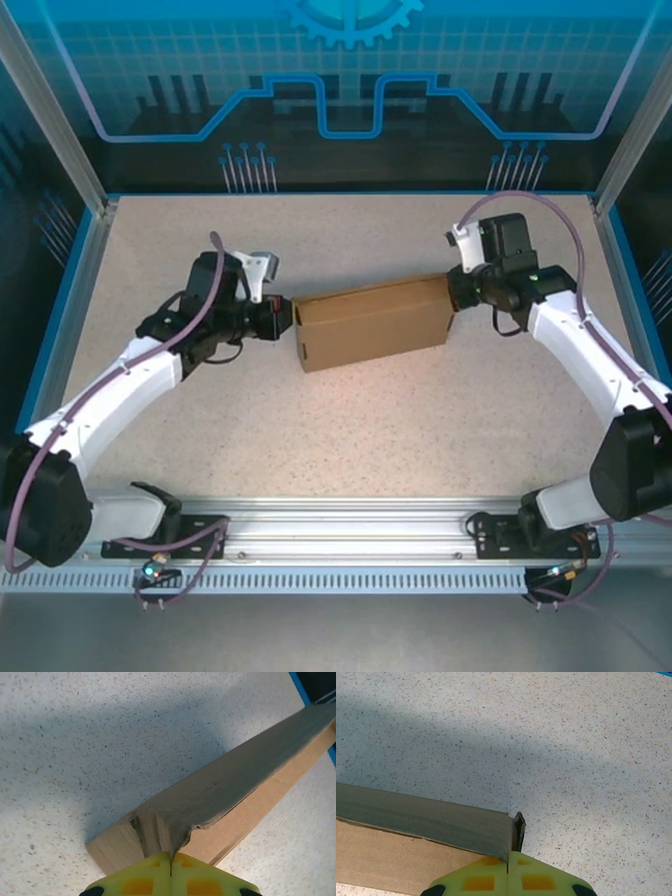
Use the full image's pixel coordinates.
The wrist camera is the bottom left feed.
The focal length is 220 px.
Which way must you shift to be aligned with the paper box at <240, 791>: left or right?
right

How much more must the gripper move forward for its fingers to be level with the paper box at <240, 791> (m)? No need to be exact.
approximately 0.04 metres

